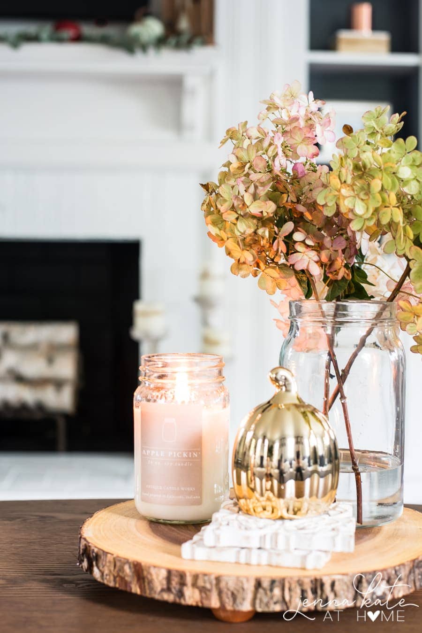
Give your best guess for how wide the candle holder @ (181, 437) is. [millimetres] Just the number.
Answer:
74
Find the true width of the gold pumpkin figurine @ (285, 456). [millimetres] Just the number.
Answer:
76
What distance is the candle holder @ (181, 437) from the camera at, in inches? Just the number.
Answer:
34.9
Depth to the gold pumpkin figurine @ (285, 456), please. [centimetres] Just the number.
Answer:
82.7
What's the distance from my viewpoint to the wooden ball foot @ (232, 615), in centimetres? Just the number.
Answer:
80.8
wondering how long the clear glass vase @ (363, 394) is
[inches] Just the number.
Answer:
7.1
